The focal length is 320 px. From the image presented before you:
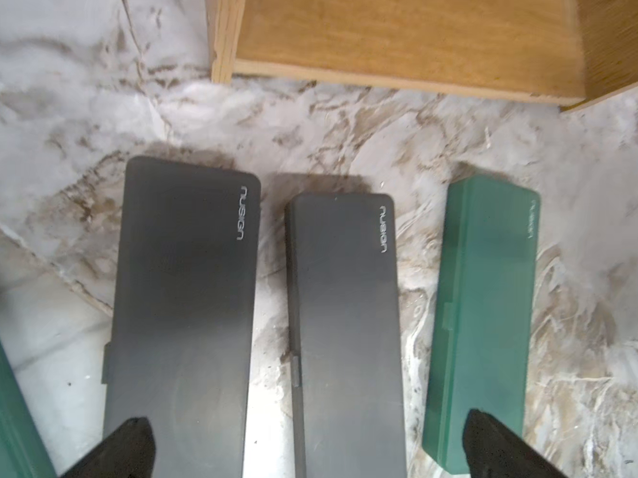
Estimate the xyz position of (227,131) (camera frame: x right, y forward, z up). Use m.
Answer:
(-0.057, 0.201, 0.062)

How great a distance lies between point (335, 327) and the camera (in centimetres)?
19.1

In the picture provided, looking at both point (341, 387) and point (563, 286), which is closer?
point (341, 387)

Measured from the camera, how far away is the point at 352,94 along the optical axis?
233 mm

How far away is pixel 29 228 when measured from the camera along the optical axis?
0.16m

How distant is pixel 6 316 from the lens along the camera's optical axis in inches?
6.15

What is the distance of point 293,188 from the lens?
0.701ft

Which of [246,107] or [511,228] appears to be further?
[511,228]

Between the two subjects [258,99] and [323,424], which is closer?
[323,424]

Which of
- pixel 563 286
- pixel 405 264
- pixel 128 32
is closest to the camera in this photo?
pixel 128 32

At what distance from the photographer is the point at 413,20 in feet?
0.74

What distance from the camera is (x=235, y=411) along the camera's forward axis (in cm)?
16.8

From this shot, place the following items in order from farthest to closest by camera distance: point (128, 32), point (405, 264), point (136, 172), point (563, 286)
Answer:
point (563, 286) → point (405, 264) → point (128, 32) → point (136, 172)

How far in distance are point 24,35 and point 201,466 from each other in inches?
8.99

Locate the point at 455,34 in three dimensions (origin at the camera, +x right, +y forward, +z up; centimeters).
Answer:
(9.7, 24.0, 13.7)

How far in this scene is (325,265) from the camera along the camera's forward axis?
19.1cm

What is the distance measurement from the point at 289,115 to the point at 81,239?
0.14 metres

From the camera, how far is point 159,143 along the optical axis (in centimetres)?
18.6

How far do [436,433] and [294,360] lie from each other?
4.76 inches

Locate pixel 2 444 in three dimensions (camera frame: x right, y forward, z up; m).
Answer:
(-0.138, 0.133, -0.084)

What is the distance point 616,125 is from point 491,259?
23.5cm

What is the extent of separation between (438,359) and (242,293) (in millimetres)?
153

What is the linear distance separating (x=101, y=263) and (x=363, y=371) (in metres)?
0.16
